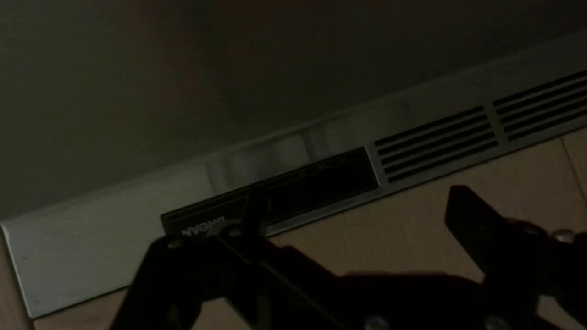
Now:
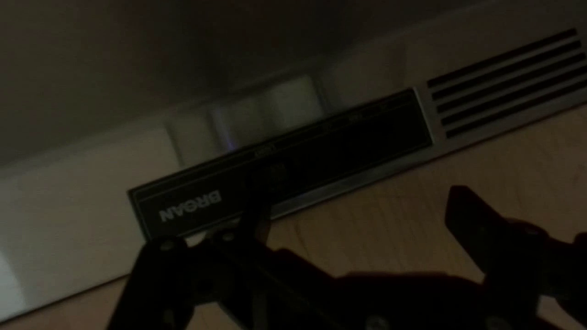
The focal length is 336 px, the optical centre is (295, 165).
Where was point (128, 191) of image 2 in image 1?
[161, 215]
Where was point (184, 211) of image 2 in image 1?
[199, 231]
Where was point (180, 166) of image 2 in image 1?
[198, 198]
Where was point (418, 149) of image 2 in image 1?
[368, 190]
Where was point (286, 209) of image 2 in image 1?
[271, 231]
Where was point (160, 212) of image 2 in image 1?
[182, 231]
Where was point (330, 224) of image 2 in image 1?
[303, 244]
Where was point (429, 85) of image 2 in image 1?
[376, 144]
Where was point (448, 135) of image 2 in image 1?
[390, 181]
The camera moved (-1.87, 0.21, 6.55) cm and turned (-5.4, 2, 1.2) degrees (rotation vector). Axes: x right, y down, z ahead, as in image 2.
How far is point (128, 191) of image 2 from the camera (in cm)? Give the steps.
Same point in image 1: (161, 215)
Lens distortion: small
Without the rotation = (161, 215) rotated by (5.4, -2, -1.2) degrees = (149, 186)
Disparity in x = 149 - 128 = 21 px
Pixels from centre = 149 - 295 = -146 px
Depth = (focal length * move right - pixels from centre * move ahead) / disparity = (336 * (-1.87) - (-146) * 6.55) / 21 = (-628.32 - (-956.3)) / 21 = 327.98 / 21 = 15.6 cm
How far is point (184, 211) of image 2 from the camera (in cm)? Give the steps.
Same point in image 1: (199, 231)
Lens distortion: small
Without the rotation = (199, 231) rotated by (5.4, -2, -1.2) degrees = (189, 201)
Disparity in y = 201 - 211 = -10 px
Pixels from centre = 201 - 165 = 36 px
Depth = (focal length * move down - pixels from centre * move ahead) / disparity = (336 * 0.21 - 36 * 6.55) / (-10) = (70.56 - 235.8) / (-10) = -165.24 / (-10) = 16.5 cm
